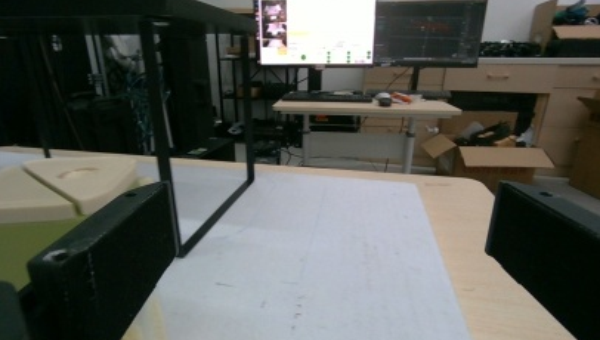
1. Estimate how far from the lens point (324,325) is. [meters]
Estimated at 0.219 meters.
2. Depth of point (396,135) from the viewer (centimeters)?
182.3 centimeters from the camera.
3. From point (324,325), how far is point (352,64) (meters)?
They're about 1.576 meters apart.
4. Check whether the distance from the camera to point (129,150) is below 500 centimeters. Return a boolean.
True
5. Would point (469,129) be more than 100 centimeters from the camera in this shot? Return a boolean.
True
